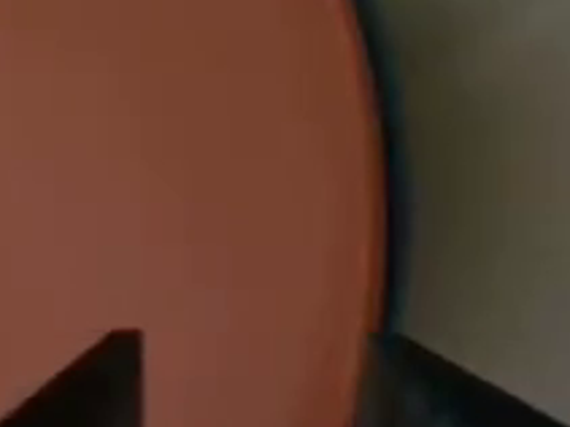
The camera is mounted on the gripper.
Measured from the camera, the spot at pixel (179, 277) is 167 mm away.
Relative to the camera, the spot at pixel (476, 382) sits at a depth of 91 mm.
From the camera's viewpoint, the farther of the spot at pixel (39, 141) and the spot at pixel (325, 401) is the spot at pixel (39, 141).
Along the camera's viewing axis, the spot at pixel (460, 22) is 155 mm out.
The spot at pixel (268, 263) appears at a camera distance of 152 mm.
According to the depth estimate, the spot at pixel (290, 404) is 146 mm from the camera.
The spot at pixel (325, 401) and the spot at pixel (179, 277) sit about 42 mm from each other.
